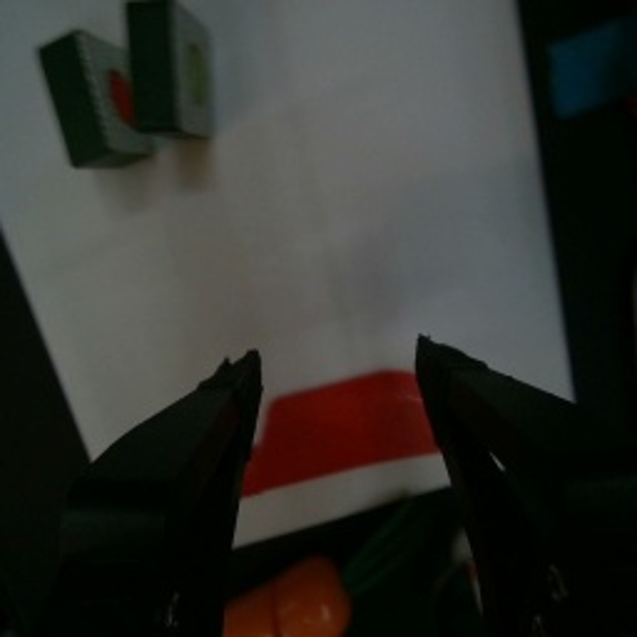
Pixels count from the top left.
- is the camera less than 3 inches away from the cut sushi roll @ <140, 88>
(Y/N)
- N.
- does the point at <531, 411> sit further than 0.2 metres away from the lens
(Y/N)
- N.
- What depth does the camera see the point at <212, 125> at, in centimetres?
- About 18.9 centimetres.
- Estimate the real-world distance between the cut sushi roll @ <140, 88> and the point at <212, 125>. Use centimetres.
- About 4.0 centimetres.
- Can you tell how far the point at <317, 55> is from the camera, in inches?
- About 7.1 inches.
